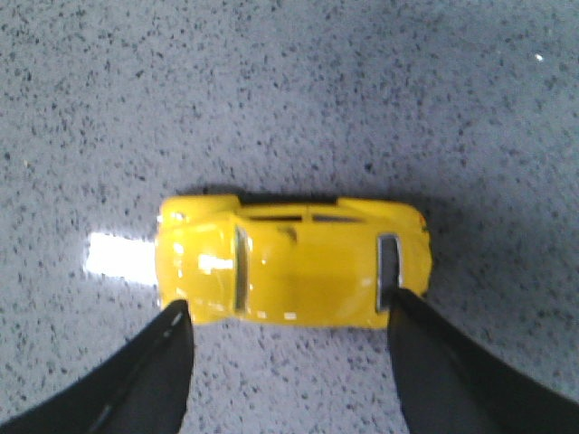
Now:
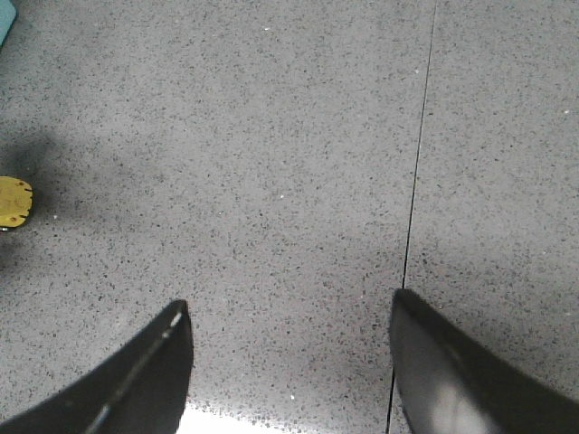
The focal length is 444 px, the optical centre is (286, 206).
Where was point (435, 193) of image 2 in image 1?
out of view
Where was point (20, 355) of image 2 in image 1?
out of view
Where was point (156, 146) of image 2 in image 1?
[78, 118]
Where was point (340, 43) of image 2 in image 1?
out of view
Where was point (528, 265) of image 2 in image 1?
out of view
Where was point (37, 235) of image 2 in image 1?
out of view
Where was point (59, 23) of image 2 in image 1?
out of view
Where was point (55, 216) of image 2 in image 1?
out of view
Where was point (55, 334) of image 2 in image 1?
out of view
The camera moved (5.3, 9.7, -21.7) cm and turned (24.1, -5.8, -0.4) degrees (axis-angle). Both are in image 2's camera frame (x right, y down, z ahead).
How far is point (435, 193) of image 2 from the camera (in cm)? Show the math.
Match in image 1: out of view, so can't triangulate
Estimated depth: about 35.3 cm
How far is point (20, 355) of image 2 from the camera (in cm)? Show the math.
Match in image 1: out of view, so can't triangulate
Estimated depth: about 35.3 cm
